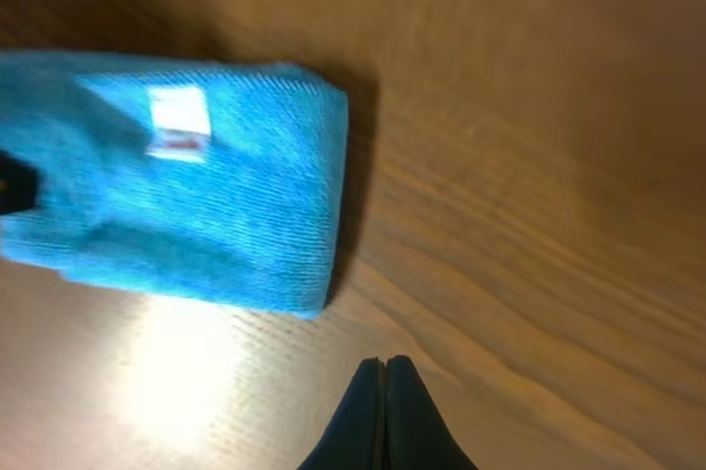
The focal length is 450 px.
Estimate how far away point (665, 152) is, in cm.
21.4
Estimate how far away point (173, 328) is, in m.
0.244
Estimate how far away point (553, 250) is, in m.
0.223
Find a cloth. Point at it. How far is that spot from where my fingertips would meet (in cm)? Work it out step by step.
Where the fingertips would meet: at (378, 392), depth ~ 9.5 cm
Cloth: at (212, 230), depth ~ 21.5 cm
Forward = object depth - fingertip depth = 21.5 - 9.5 = 12.0 cm
Right of the fingertips ~ -8.0 cm
Down from the fingertips ~ -3.4 cm
Distance = sqrt(forward**2 + right**2 + down**2) = sqrt(12.0**2 + (-8.0)**2 + (-3.4)**2) = 14.8 cm
